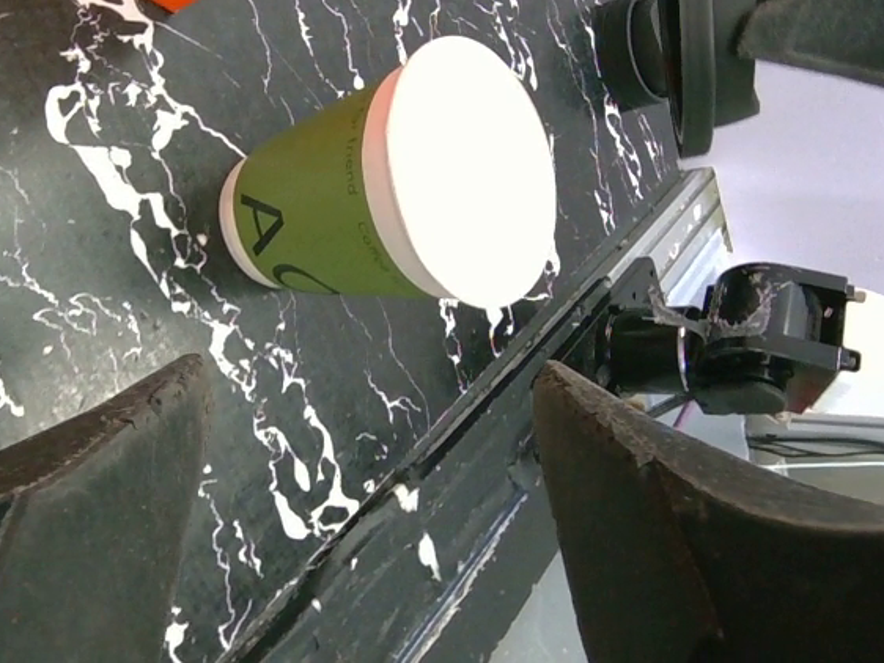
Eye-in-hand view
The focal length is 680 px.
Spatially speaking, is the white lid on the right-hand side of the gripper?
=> yep
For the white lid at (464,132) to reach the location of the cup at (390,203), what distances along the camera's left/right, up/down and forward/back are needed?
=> 2.3 cm left, 2.5 cm down, 2.0 cm back
